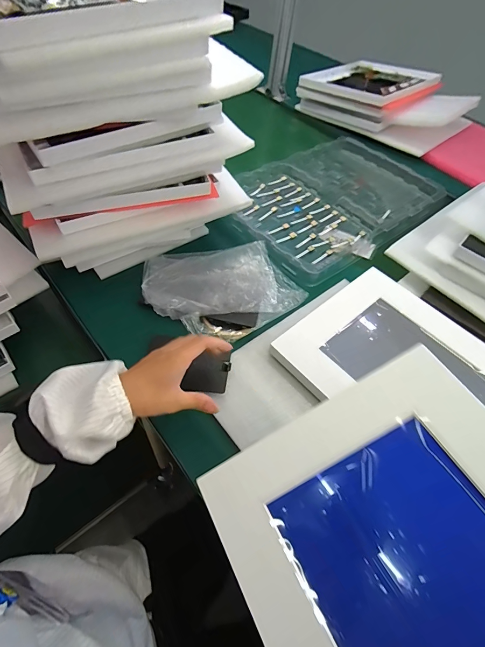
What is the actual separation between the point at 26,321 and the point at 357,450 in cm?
49.8

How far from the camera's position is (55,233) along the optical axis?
46.2 centimetres

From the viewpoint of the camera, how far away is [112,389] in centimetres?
31.9

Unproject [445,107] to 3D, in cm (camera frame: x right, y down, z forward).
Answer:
(48.8, -51.8, 85.8)

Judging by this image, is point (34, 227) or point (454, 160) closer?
point (34, 227)

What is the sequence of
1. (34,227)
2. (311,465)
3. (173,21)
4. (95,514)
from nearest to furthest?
(311,465) → (173,21) → (34,227) → (95,514)

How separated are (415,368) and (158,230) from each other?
39.4 cm

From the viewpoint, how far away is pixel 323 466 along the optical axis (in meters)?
0.294

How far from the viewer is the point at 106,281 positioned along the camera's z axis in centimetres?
55.9

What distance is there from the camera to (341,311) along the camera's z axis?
0.525 meters

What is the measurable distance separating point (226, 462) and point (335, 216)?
0.576m

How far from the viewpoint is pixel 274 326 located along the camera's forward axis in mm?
526

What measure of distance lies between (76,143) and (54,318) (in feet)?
0.905

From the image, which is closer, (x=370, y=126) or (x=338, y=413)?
(x=338, y=413)

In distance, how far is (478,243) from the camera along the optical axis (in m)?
0.553

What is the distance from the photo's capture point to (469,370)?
48.3 centimetres

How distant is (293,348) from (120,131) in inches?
14.03

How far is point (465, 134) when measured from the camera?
0.935 metres

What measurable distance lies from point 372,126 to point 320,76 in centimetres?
23.5

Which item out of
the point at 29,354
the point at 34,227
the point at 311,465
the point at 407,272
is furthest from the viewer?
the point at 407,272

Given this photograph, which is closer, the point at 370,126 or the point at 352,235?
the point at 352,235

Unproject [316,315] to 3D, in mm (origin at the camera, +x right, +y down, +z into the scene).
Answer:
(110, -10, 512)

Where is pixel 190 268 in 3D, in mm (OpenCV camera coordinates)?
(-89, -91, 564)
